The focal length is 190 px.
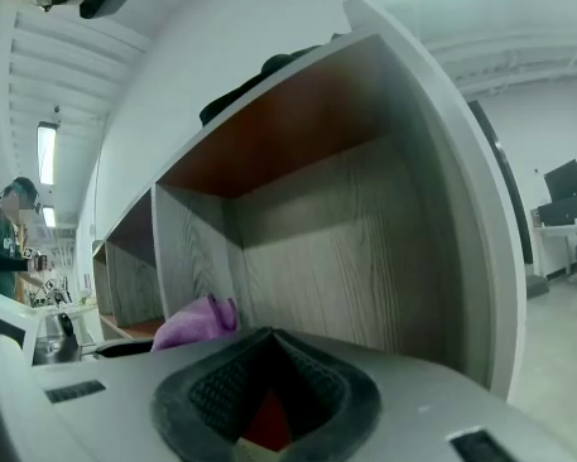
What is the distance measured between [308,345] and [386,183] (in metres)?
0.186

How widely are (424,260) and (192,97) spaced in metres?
0.596

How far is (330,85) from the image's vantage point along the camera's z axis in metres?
0.117

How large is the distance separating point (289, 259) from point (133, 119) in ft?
3.561

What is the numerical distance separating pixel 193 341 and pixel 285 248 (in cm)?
16.0

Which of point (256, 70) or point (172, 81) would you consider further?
point (172, 81)

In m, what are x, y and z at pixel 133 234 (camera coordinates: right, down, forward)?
(-0.335, 0.006, 0.334)

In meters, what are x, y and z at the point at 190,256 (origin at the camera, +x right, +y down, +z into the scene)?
(-0.118, 0.031, 0.208)

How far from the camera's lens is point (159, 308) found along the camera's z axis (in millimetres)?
402

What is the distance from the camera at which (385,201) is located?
199 millimetres

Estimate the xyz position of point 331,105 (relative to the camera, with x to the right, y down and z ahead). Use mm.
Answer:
(37, -103, 139)

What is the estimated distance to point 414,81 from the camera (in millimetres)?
74

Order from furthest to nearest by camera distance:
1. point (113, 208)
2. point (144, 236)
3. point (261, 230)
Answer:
point (113, 208), point (144, 236), point (261, 230)

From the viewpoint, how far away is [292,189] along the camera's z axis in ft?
0.834

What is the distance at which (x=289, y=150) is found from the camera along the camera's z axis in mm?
200

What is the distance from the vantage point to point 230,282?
0.836ft

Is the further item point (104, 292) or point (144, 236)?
point (104, 292)

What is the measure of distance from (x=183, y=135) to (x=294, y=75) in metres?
0.429

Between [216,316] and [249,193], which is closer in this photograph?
[216,316]

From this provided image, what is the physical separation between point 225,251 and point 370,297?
0.198 m

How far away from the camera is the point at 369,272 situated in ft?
0.671

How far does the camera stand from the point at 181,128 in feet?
1.374

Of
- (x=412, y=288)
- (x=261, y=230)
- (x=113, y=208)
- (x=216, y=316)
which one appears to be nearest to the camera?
(x=216, y=316)
